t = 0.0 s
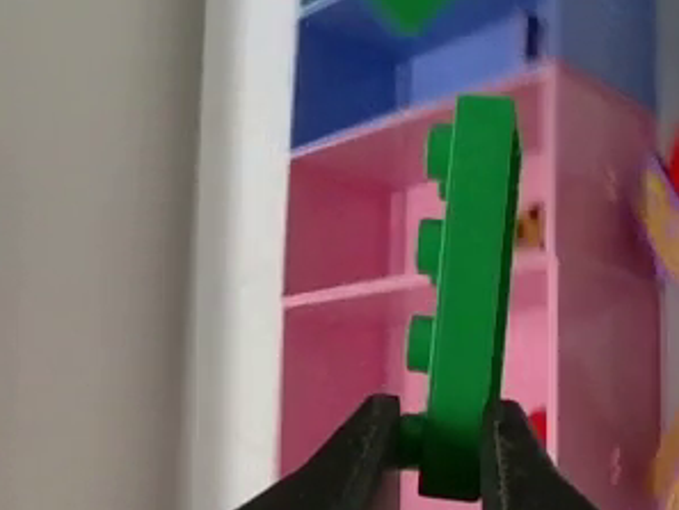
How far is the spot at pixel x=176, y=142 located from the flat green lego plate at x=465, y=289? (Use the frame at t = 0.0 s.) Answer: 0.567 m
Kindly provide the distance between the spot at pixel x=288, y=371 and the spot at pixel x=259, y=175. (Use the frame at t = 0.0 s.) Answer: 0.204 m
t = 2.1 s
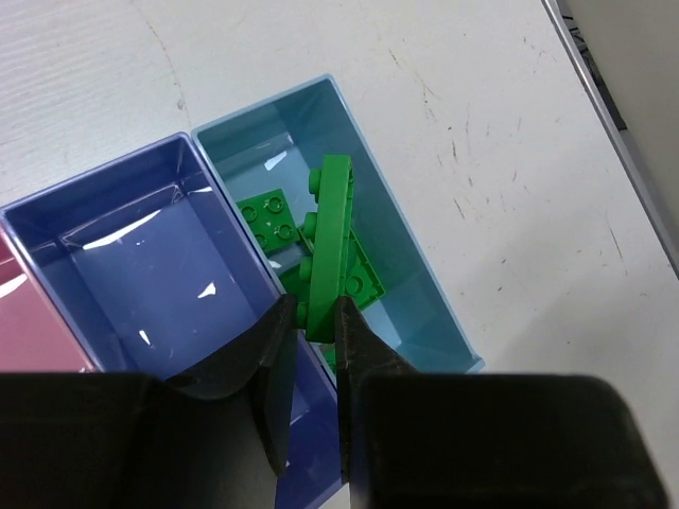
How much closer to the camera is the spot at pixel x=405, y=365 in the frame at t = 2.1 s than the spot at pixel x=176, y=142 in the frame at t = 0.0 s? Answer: 0.598 m
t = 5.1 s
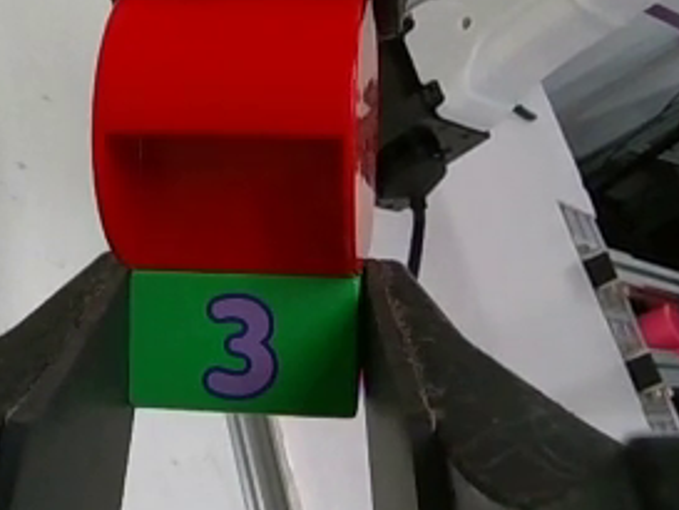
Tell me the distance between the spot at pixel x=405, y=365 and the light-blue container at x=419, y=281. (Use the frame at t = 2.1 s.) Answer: 0.142 m
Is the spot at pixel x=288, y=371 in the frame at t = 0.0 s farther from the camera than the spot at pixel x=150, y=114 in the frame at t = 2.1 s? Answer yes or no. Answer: Yes
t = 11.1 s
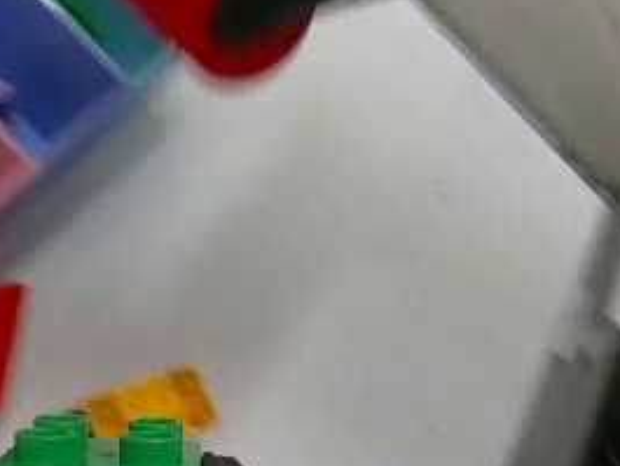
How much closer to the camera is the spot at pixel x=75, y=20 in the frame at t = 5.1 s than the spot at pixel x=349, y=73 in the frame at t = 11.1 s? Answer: 0.122 m
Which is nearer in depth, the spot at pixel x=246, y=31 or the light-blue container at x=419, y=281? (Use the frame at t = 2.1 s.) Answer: The light-blue container at x=419, y=281
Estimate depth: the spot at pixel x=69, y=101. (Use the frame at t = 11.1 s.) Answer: 0.459 m
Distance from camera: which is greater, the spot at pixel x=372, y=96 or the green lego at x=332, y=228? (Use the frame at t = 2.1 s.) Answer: The spot at pixel x=372, y=96
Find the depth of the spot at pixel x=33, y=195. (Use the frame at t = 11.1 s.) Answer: 0.455 m
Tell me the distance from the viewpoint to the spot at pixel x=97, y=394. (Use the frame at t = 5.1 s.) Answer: 0.114 m
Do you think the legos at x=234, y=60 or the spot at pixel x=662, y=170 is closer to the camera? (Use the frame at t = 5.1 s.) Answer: The legos at x=234, y=60
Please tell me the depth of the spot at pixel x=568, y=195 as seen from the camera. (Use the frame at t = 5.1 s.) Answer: 1.044 m
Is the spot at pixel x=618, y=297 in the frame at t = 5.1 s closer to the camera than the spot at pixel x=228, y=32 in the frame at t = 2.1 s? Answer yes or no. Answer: No
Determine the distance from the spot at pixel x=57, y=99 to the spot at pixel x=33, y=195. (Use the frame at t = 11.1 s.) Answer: 0.049 m
